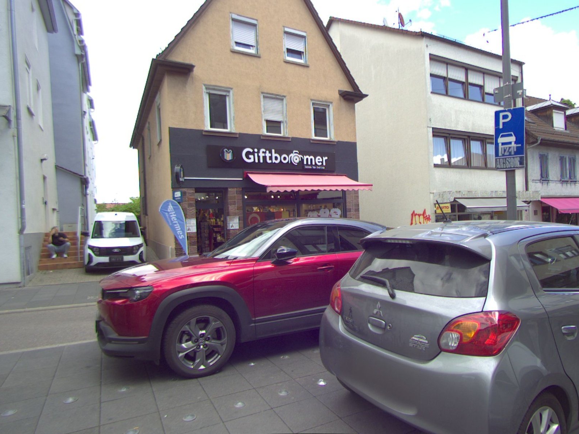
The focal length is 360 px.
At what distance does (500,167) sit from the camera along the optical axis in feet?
17.7

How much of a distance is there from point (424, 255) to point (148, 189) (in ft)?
52.0

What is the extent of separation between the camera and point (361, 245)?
2.91 metres

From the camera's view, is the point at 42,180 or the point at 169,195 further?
the point at 42,180

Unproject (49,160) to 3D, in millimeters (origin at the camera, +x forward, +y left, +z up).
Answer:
(16757, 10693, 2425)

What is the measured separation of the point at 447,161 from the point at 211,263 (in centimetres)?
1662

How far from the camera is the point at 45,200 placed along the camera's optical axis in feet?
48.6

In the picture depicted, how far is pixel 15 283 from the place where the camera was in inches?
373

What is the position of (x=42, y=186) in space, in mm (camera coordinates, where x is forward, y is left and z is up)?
(14687, 9660, 1150)

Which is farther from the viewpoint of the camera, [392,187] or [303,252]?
[392,187]

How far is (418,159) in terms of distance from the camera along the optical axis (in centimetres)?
1707

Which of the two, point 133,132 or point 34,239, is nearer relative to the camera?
point 34,239

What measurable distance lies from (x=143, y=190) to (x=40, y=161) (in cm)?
470

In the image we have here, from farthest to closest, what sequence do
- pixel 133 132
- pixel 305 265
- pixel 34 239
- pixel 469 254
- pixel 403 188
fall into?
1. pixel 133 132
2. pixel 403 188
3. pixel 34 239
4. pixel 305 265
5. pixel 469 254

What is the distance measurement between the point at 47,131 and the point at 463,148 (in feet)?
65.4

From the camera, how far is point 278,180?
11.8 m

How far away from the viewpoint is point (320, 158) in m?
13.7

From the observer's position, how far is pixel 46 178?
15.4 metres

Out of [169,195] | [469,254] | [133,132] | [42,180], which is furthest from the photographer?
[133,132]

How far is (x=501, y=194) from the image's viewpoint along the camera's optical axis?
1758cm

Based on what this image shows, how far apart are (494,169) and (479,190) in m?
13.0

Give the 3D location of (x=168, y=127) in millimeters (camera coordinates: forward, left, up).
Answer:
(11422, 3762, 2699)

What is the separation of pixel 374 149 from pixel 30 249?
16.0 m
